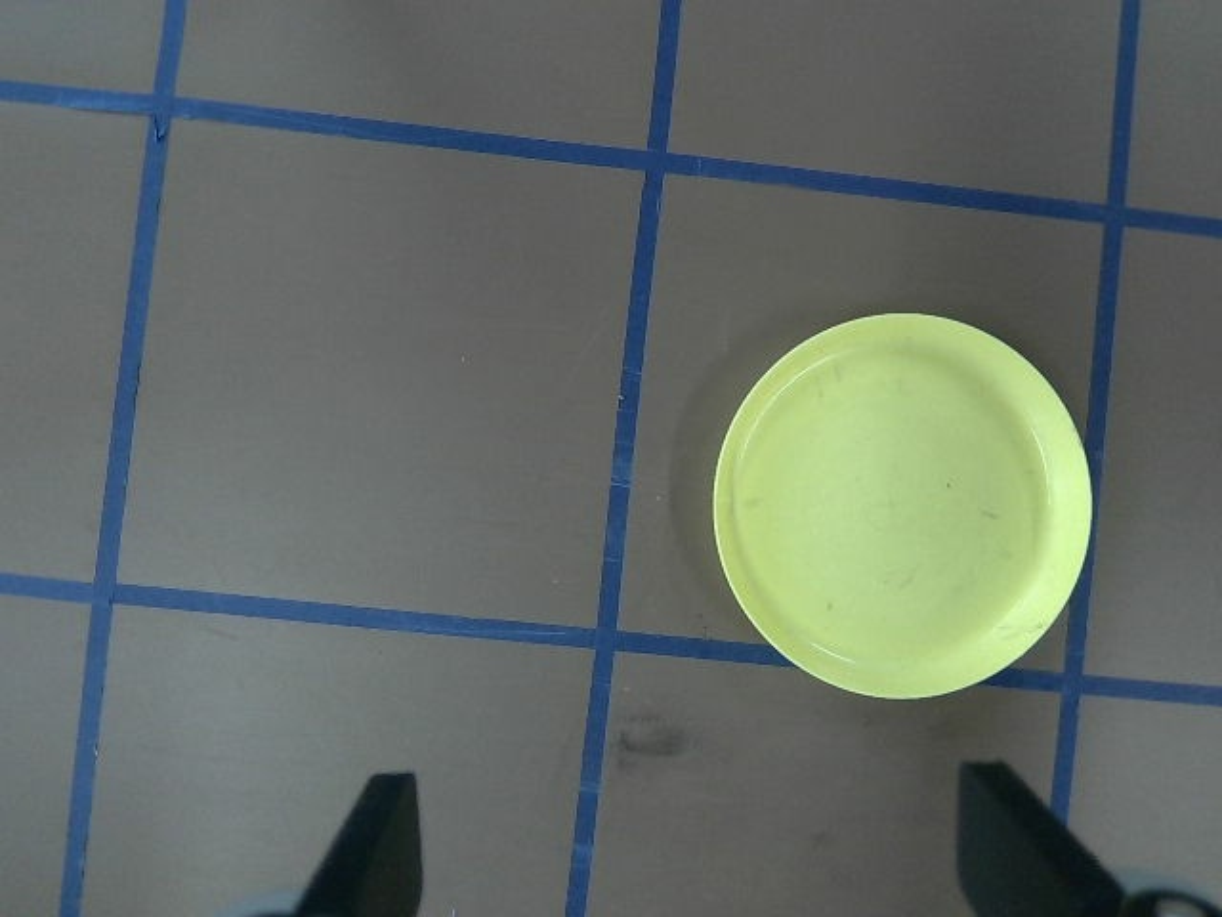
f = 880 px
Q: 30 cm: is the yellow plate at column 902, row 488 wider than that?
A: nope
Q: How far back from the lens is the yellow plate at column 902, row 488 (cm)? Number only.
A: 44
